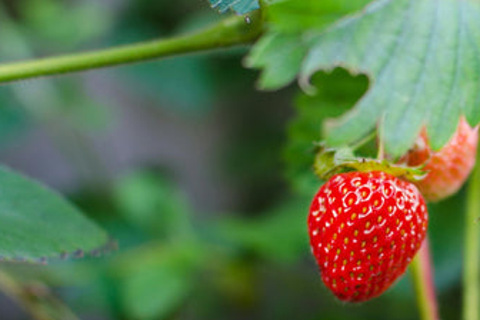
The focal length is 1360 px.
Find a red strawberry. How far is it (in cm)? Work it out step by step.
Pixel: (365, 232)
Edge pixels: (340, 299), (387, 173)
Size in the image = √((387 - 340)² + (299 - 173)²) = 134 px
True size ≈ 3.0 cm
Distance = focal length · true size / size in the image = 1360 · 3.0 / 134 = 30.4 cm
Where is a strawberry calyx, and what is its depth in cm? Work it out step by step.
Pixel: (355, 163)
Edge pixels: (316, 159), (426, 173)
Size in the image = √((426 - 316)² + (173 - 159)²) = 111 px
True size ≈ 2.5 cm
Distance = focal length · true size / size in the image = 1360 · 2.5 / 111 = 30.6 cm
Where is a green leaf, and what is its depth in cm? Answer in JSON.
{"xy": [5, 215], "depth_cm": 32.4}
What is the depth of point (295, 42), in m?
0.295
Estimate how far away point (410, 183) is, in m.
0.309
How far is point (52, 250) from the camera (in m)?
0.321
